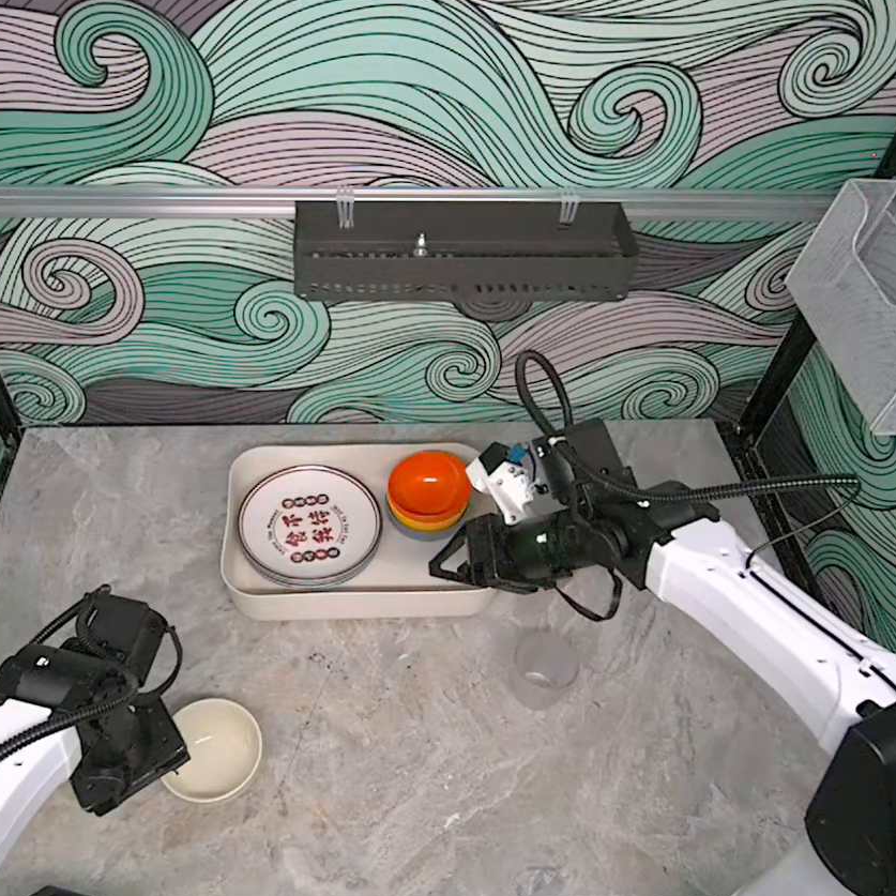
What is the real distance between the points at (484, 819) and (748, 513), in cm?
62.3
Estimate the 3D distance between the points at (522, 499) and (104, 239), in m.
0.67
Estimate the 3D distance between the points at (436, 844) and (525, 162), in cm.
81.0
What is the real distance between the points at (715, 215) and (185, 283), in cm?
71.7
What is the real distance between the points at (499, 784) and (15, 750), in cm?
56.8
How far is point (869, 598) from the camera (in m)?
1.02
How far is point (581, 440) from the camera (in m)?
0.66
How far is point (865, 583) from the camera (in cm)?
102.6
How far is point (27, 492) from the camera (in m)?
1.16
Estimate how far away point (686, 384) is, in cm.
125.1
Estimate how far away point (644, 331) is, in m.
1.16
